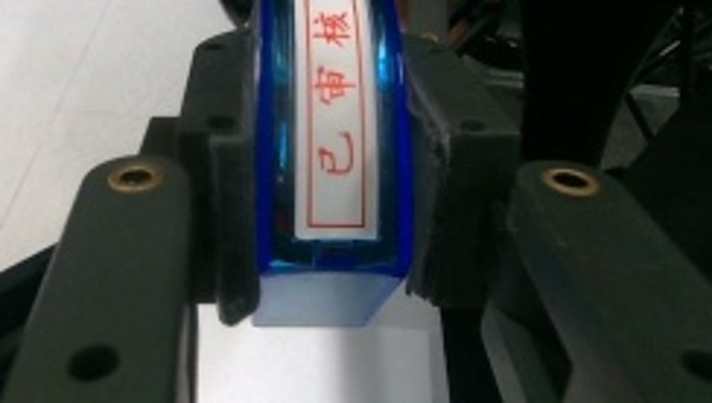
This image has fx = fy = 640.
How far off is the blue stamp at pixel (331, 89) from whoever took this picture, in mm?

99mm

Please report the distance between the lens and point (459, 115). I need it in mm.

92mm

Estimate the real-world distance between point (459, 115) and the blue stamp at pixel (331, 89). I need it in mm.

20mm

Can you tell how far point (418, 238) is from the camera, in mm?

98mm

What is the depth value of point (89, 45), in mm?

364mm

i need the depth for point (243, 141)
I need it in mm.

84mm

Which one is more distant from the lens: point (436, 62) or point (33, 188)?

Point (33, 188)

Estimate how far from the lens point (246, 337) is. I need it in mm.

261mm

